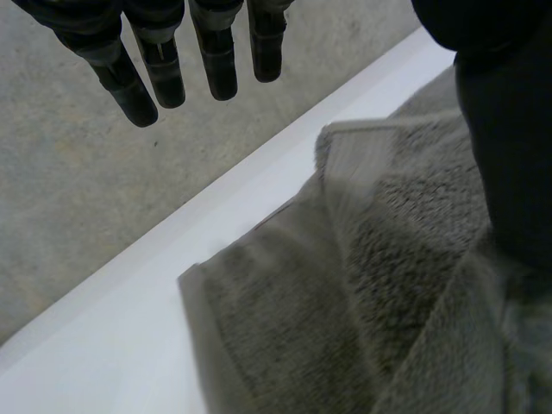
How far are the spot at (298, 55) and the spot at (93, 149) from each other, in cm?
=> 36.8
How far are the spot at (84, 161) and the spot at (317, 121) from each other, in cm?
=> 33.6
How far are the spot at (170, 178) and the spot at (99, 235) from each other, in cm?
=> 13.3
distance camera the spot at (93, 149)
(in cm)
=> 48.0
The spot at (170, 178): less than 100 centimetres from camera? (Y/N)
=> Y.
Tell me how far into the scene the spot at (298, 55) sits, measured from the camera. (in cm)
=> 58.8
